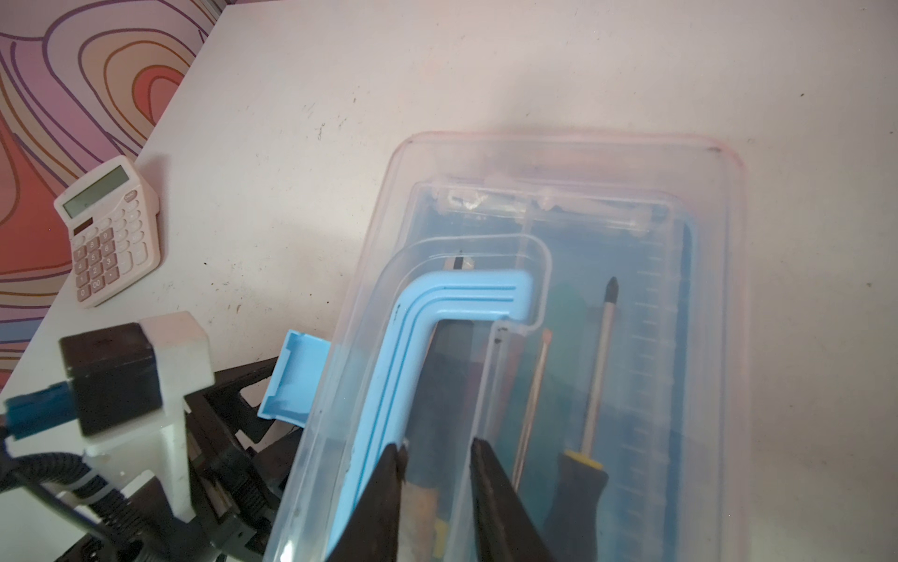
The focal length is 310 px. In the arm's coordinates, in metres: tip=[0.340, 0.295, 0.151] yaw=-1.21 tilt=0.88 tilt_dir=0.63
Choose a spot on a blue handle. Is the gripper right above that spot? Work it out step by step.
Blue handle: at (438, 312)
Where the gripper would land: (486, 431)
Gap right in the picture ≈ -0.004 m
Gap up in the picture ≈ 0.051 m
Picture right, in the arm's axes = (cos(yaw), sin(yaw)) = (cos(-1.21), sin(-1.21)) = (0.353, -0.936)
Picture up, in the arm's axes = (-sin(yaw), cos(yaw)) = (0.936, 0.353)
Move = gap right × picture right + gap up × picture up = -0.004 × (0.353, -0.936) + 0.051 × (0.936, 0.353) = (0.046, 0.022) m
Goal = tip + move = (0.340, 0.295) + (0.046, 0.022) = (0.386, 0.317) m
Distance to move = √(0.046² + 0.022²) = 0.051 m
Lined up (within 0.02 m)? 0.051 ≥ 0.02, so no
